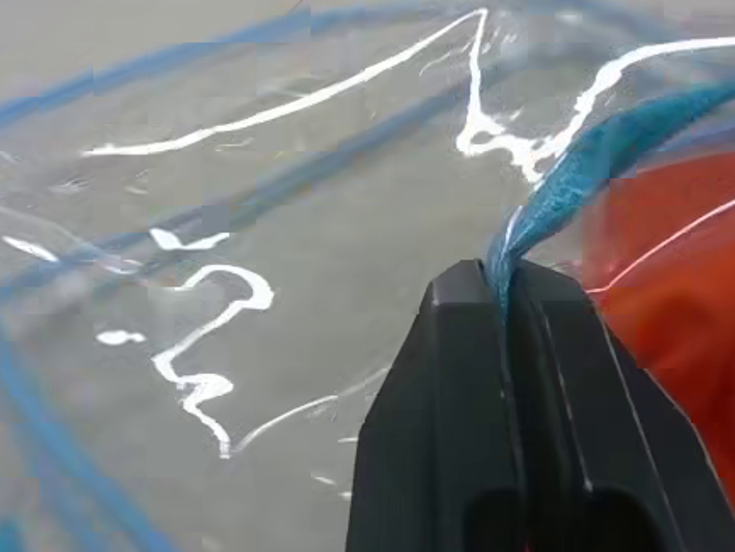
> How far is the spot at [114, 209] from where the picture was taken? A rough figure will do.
9 inches.
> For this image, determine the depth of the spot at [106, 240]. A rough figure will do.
9 inches.
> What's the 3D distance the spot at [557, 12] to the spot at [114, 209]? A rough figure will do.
8 inches.
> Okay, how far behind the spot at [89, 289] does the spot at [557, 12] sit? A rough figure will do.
3 inches.
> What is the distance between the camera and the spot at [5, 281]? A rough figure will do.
9 inches.
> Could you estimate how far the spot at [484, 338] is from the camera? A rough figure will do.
3 inches.
